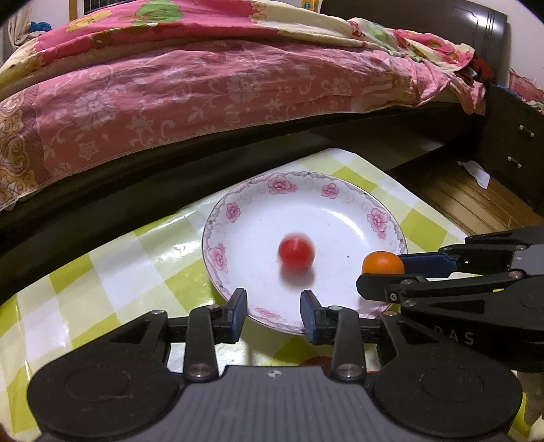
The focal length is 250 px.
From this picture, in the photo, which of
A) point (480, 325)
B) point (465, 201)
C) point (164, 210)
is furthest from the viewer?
point (465, 201)

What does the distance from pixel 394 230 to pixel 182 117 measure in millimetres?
242

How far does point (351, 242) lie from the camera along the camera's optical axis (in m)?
0.25

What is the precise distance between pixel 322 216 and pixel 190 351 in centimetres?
22.0

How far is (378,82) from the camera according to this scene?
1.170 ft

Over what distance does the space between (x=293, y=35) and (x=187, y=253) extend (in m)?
0.32

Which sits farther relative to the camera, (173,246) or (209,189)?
(209,189)

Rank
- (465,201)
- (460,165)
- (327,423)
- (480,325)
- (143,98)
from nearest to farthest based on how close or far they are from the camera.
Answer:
1. (327,423)
2. (480,325)
3. (143,98)
4. (465,201)
5. (460,165)

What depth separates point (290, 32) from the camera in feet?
0.85

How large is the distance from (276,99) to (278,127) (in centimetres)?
3.8

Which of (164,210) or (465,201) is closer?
(164,210)

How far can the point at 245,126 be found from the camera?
0.920 ft

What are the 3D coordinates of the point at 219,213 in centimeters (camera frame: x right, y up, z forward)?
(-5.1, 2.1, 23.5)

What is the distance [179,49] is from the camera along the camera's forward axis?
0.688 ft

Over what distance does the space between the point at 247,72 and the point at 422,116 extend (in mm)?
500

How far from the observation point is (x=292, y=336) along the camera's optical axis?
0.620 feet

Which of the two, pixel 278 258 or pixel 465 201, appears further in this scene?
pixel 465 201

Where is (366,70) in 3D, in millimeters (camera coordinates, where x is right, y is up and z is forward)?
(152, 271, 331)

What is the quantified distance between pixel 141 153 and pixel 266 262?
170 millimetres

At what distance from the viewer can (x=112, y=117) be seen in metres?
0.18

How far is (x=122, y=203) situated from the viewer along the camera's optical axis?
0.23m

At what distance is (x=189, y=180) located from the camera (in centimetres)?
26.7

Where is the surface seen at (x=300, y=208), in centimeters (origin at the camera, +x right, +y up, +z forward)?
(2.9, 3.0, 27.4)
